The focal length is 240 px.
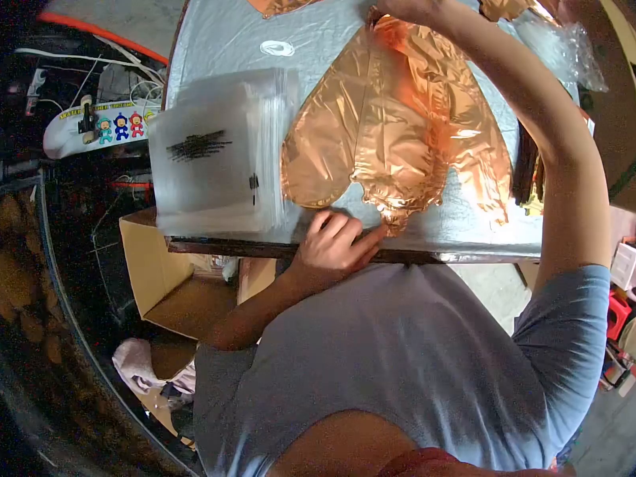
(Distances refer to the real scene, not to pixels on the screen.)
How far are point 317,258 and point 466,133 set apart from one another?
0.309m

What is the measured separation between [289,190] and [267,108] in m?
0.132

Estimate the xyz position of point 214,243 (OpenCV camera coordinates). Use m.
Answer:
(-0.180, 0.009, 0.395)

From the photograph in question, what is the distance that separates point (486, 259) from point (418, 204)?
0.165 m

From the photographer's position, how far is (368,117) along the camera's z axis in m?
0.324

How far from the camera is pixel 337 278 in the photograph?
0.330m

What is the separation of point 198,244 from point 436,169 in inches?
16.55

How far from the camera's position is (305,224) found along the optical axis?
1.229ft

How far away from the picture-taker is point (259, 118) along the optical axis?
0.321 m

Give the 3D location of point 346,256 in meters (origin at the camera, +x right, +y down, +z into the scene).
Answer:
(0.038, 0.025, 0.324)

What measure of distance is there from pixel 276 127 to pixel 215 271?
859 mm

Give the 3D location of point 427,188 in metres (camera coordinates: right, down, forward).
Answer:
(0.168, -0.077, 0.344)

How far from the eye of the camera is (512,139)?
11.78 inches

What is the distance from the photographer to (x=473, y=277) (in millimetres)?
1214

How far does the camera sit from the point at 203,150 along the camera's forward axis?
0.338 m

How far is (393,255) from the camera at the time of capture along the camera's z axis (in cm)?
36.9

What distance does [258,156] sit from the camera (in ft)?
1.093

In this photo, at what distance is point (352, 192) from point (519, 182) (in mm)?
310
